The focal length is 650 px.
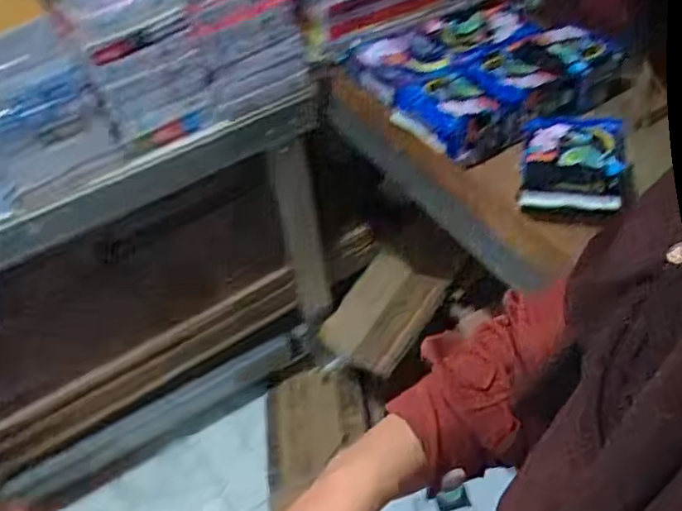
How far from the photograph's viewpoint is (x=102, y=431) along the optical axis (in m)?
1.419

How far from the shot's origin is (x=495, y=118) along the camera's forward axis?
96.2 centimetres

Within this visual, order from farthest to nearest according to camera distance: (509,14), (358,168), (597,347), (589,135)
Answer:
1. (358,168)
2. (509,14)
3. (589,135)
4. (597,347)

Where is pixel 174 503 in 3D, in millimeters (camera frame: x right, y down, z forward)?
(-373, 554, 1454)

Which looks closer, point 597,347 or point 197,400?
point 597,347

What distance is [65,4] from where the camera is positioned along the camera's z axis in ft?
3.110

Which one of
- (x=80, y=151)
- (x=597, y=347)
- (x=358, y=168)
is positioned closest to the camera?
(x=597, y=347)

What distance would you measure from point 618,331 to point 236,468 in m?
1.351

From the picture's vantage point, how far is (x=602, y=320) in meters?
0.306

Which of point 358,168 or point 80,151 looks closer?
point 80,151

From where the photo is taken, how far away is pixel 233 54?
3.457 ft

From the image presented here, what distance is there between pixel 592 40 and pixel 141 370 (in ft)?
3.533

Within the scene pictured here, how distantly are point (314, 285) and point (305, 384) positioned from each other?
0.274 m

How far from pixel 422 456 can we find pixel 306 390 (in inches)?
47.92

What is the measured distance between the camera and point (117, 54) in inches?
37.50

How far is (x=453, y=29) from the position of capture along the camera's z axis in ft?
3.752

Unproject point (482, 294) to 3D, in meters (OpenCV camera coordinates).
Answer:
(0.263, 0.073, 1.212)

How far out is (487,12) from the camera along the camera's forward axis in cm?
119.0

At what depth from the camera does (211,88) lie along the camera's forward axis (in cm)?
106.9

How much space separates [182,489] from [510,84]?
43.99 inches

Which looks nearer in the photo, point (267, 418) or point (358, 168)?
point (358, 168)

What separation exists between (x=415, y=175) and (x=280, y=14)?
1.230ft

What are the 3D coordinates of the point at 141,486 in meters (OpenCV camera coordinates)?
(-0.449, 0.520, 1.461)
